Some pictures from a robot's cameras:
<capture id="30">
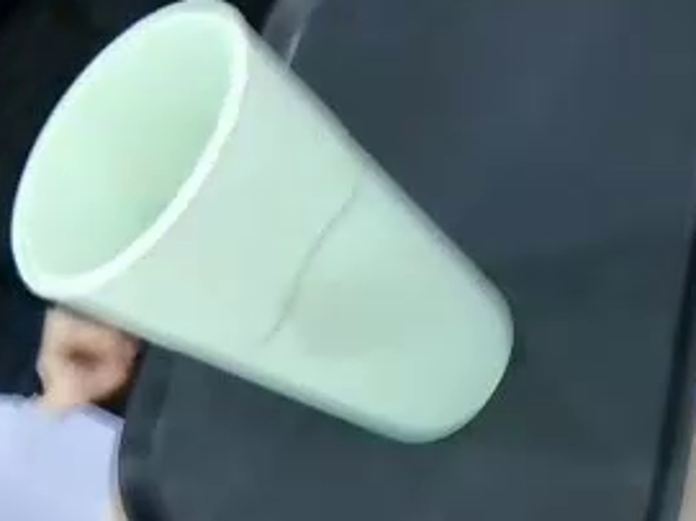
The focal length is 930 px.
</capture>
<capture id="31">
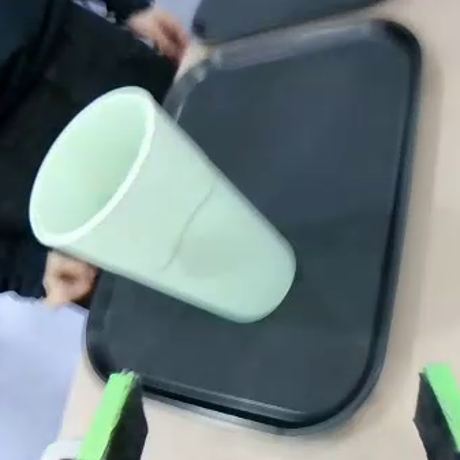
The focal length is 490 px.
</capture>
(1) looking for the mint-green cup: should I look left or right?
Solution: left
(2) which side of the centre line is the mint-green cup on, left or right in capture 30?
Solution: left
